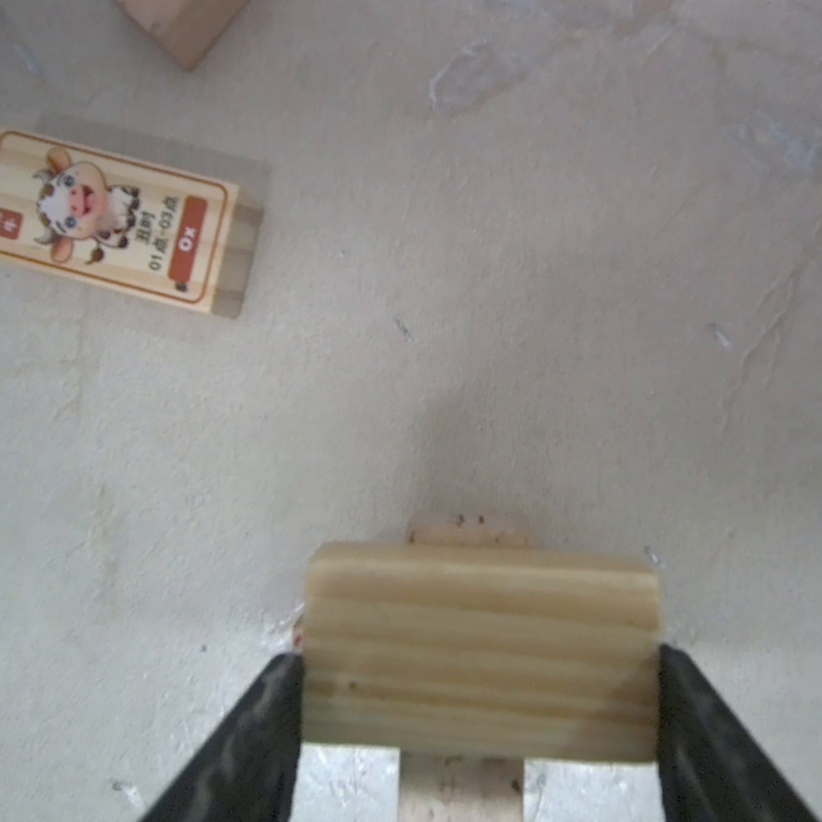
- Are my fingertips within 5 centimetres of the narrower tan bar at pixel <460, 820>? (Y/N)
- Y.
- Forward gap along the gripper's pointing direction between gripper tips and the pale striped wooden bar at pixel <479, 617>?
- 0.2 inches.
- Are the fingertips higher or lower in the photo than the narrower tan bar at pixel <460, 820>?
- Higher.
